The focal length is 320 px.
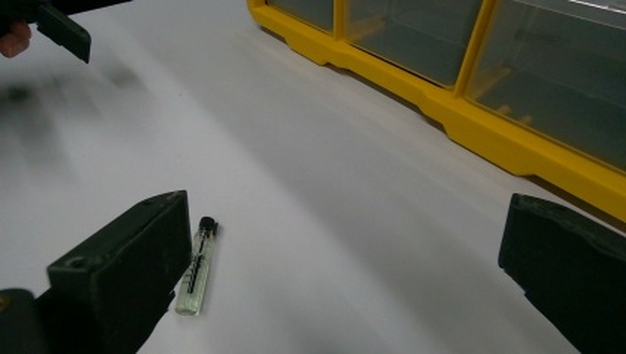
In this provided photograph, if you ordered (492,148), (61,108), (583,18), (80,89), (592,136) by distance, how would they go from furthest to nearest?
1. (80,89)
2. (61,108)
3. (492,148)
4. (592,136)
5. (583,18)

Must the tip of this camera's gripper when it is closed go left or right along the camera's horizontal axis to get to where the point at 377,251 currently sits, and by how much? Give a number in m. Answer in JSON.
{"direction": "right", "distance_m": 0.026}

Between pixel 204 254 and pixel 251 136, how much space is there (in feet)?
0.34

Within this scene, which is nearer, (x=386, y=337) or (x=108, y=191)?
(x=386, y=337)

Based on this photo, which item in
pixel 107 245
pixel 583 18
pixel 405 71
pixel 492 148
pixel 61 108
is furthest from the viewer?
pixel 61 108

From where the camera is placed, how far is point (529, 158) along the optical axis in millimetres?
186

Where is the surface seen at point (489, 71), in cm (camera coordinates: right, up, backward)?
(10.7, 6.4, -19.3)

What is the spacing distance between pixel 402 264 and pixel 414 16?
163 mm

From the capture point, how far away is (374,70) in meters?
0.26

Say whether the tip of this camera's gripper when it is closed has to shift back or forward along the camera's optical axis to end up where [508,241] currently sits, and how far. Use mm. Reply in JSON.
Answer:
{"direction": "back", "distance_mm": 25}

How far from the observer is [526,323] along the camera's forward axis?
14.2 cm

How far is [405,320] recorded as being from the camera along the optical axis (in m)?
0.15

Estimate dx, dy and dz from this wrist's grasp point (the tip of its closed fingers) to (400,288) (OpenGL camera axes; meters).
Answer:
(0.034, -0.048, -0.044)

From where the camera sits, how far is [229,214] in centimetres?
19.3

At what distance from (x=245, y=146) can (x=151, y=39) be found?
0.24m

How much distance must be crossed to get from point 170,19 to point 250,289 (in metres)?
0.38

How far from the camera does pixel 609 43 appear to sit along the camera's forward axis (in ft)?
0.47

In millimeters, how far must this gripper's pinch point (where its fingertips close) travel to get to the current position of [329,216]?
77

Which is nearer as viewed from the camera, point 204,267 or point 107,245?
point 107,245

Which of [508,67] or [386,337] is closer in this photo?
[386,337]

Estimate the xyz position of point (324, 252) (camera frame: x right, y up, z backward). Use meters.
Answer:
(0.006, -0.041, -0.172)

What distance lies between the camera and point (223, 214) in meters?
0.19

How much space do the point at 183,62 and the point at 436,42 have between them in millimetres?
243

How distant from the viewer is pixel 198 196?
20.4cm

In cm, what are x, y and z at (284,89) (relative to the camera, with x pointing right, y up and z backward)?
(-2.5, 7.7, -28.2)

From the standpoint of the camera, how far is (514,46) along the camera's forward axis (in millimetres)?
174
